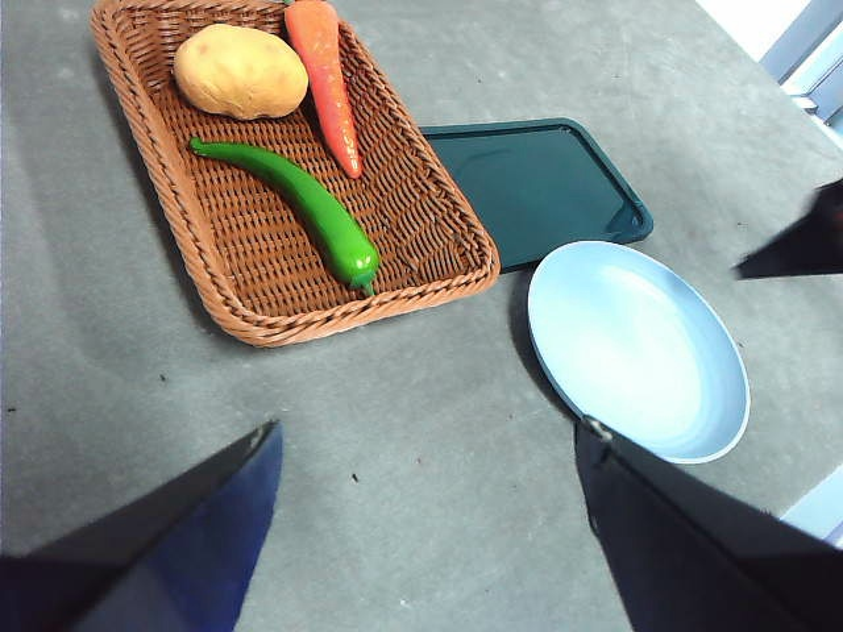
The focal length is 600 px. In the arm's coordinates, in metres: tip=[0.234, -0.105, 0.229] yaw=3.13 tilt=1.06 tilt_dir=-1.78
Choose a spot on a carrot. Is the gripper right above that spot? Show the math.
Carrot: pixel (327, 82)
Going straight down, the gripper lands: below the image
Gap right in the image ≈ -0.033 m
Gap up in the image ≈ 0.361 m
Image right, in the arm's axes = (cos(yaw), sin(yaw)) = (cos(3.13), sin(3.13)) = (-1.000, 0.012)
Image up, in the arm's axes = (-sin(yaw), cos(yaw)) = (-0.012, -1.000)
Move = gap right × image right + gap up × image up = -0.033 × (-1.000, 0.012) + 0.361 × (-0.012, -1.000) = (0.029, -0.361) m
New position = tip + move = (0.234, -0.105) + (0.029, -0.361) = (0.263, -0.466) m
Distance to move = √(0.029² + (-0.361)²) = 0.362 m
Lined up (within 0.02 m)? 0.362 ≥ 0.02, so no
